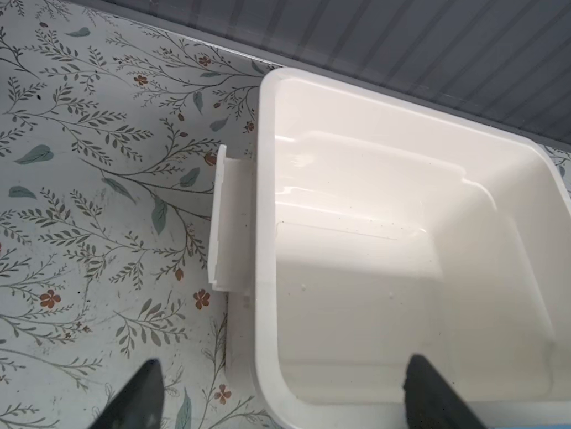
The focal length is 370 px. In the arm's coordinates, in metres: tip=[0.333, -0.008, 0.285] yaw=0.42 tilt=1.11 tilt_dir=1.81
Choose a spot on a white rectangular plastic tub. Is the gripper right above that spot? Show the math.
White rectangular plastic tub: at (421, 244)
Spot straight below the gripper: (165, 427)
Gap right in the image ≈ 0.297 m
Gap up in the image ≈ 0.191 m
Image right, in the arm's axes = (cos(yaw), sin(yaw)) = (cos(0.42), sin(0.42)) = (0.913, 0.408)
Image up, in the arm's axes = (-sin(yaw), cos(yaw)) = (-0.408, 0.913)
Move = gap right × image right + gap up × image up = 0.297 × (0.913, 0.408) + 0.191 × (-0.408, 0.913) = (0.193, 0.296) m
Goal = tip + move = (0.333, -0.008) + (0.193, 0.296) = (0.526, 0.288) m
Length of the move = √(0.193² + 0.296²) = 0.353 m
Lined up (within 0.02 m)? 0.353 ≥ 0.02, so no
